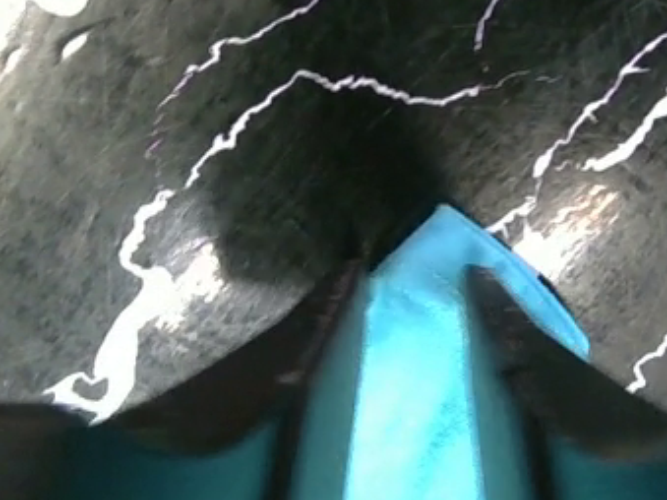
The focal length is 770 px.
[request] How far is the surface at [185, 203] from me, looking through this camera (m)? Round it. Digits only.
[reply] 0.14
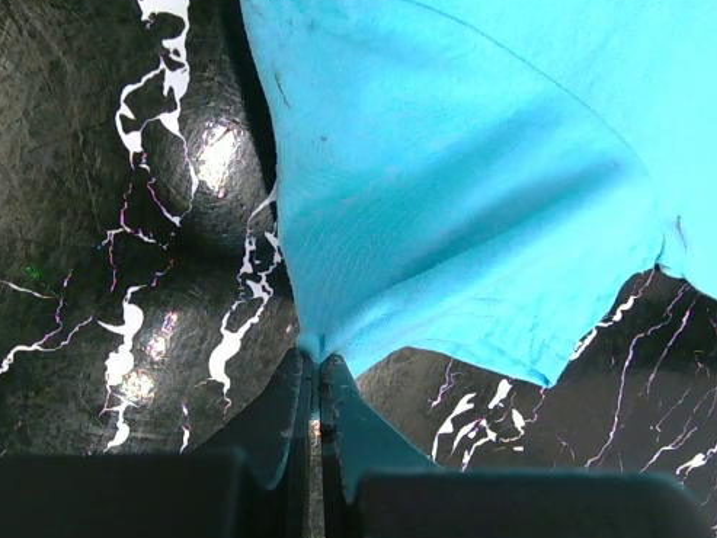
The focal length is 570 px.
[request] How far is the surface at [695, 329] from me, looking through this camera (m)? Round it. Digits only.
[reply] 0.29
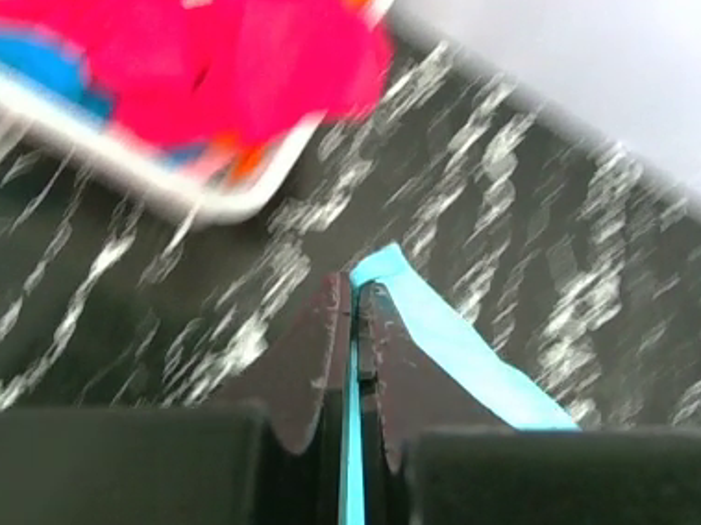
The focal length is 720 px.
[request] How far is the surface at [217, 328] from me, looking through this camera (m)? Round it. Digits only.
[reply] 0.56
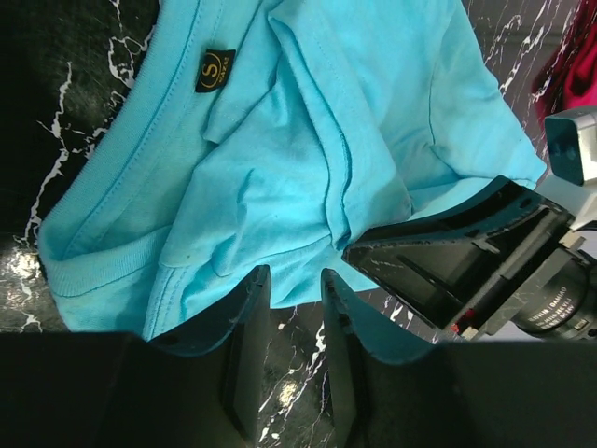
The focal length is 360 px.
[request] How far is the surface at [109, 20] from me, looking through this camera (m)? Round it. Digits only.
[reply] 0.12
